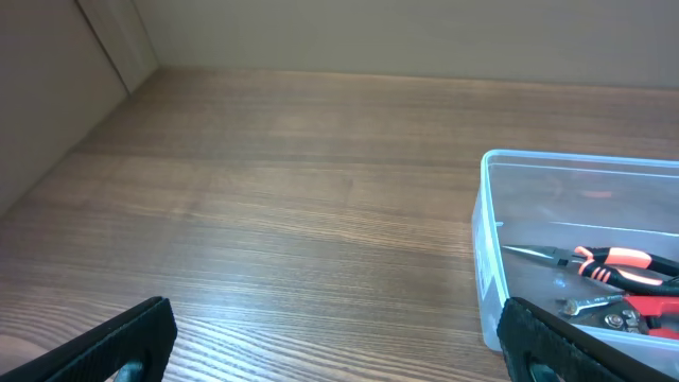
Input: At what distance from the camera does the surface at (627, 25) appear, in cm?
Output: 52.4 centimeters
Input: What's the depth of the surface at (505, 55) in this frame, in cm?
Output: 58.9 centimeters
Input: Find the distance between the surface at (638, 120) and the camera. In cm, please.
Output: 52.5 centimeters
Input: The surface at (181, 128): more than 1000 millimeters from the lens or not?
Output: No
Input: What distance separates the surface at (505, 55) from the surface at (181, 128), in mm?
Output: 566 millimeters
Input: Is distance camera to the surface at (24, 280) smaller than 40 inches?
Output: Yes
